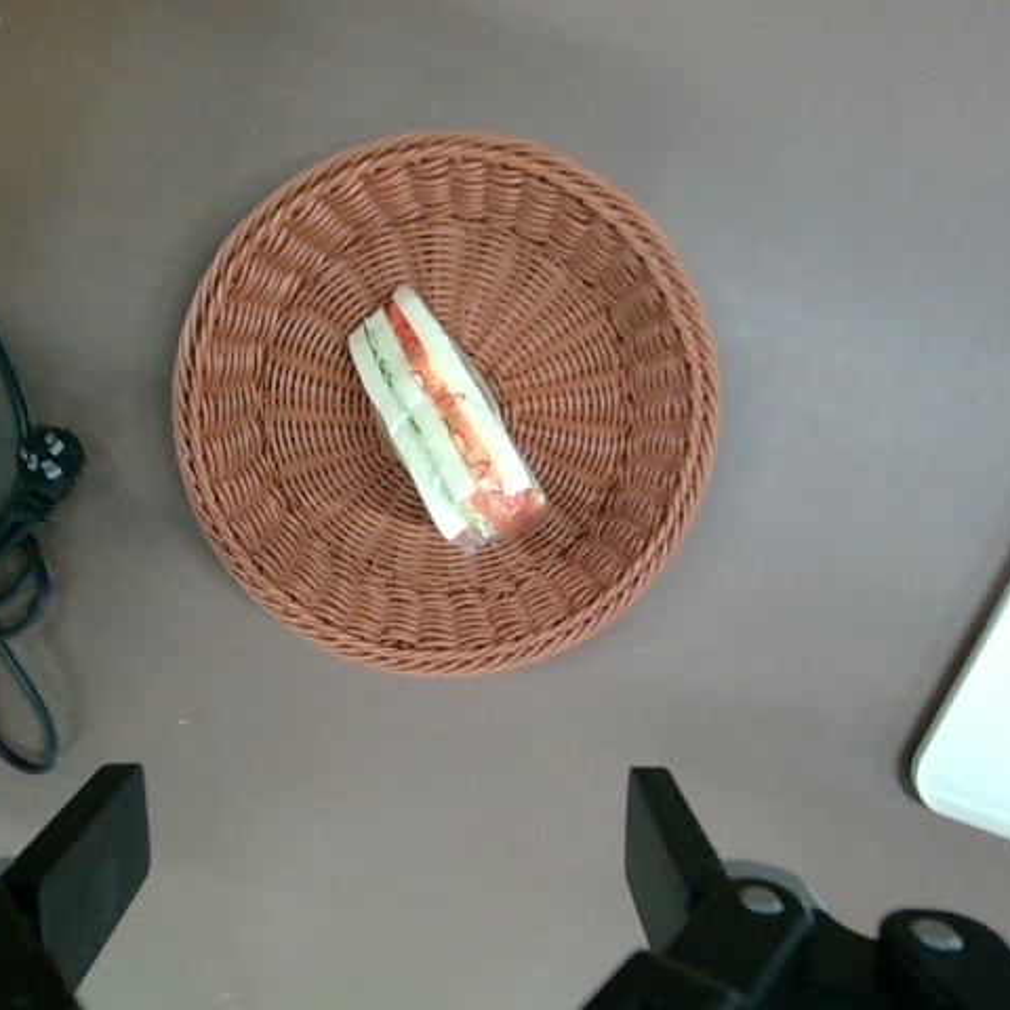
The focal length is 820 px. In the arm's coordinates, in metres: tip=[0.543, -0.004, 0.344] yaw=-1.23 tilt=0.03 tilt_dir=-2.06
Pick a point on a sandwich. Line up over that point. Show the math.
Sandwich: at (445, 423)
Going straight down, the gripper lands at: (418, 499)
Offset right in the image ≈ 0.016 m
Offset up in the image ≈ 0.052 m
Image right, in the arm's axes = (cos(yaw), sin(yaw)) = (cos(-1.23), sin(-1.23)) = (0.334, -0.942)
Image up, in the arm's axes = (-sin(yaw), cos(yaw)) = (0.942, 0.334)
Move = offset right · image right + offset up · image up = 0.016 · (0.334, -0.942) + 0.052 · (0.942, 0.334) = (0.054, 0.002) m
New position = tip + move = (0.543, -0.004) + (0.054, 0.002) = (0.597, -0.002) m
Distance to move = √(0.054² + 0.002²) = 0.054 m
Lined up already (within 0.02 m)? 0.054 ≥ 0.02, so no
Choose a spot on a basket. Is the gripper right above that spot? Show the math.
Basket: at (280, 423)
Going straight down, the gripper lands at: (418, 499)
Offset right in the image ≈ -0.080 m
Offset up in the image ≈ 0.046 m
Image right, in the arm's axes = (cos(yaw), sin(yaw)) = (cos(-1.23), sin(-1.23)) = (0.334, -0.942)
Image up, in the arm's axes = (-sin(yaw), cos(yaw)) = (0.942, 0.334)
Move = offset right · image right + offset up · image up = -0.080 · (0.334, -0.942) + 0.046 · (0.942, 0.334) = (0.017, 0.091) m
New position = tip + move = (0.543, -0.004) + (0.017, 0.091) = (0.560, 0.087) m
Distance to move = √(0.017² + 0.091²) = 0.093 m
Lined up (within 0.02 m)? 0.093 ≥ 0.02, so no
